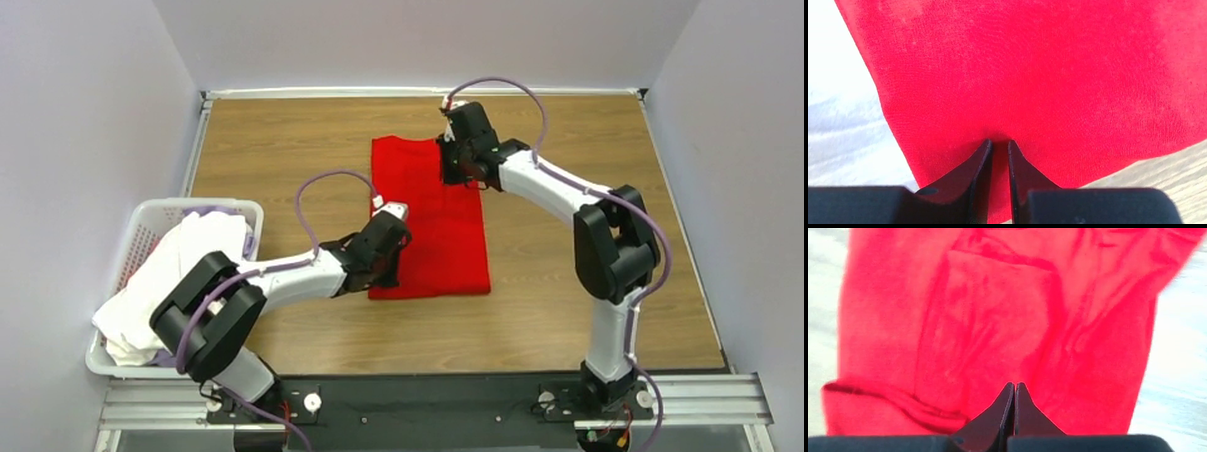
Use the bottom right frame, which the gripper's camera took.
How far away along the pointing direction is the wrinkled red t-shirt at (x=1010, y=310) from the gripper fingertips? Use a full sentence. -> In the pointing direction, the distance still to close between the jaws and the wrinkled red t-shirt at (x=1010, y=310) is 9.0 cm.
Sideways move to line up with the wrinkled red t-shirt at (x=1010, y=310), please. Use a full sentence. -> The side offset from the fingertips to the wrinkled red t-shirt at (x=1010, y=310) works out to 0.5 cm to the left.
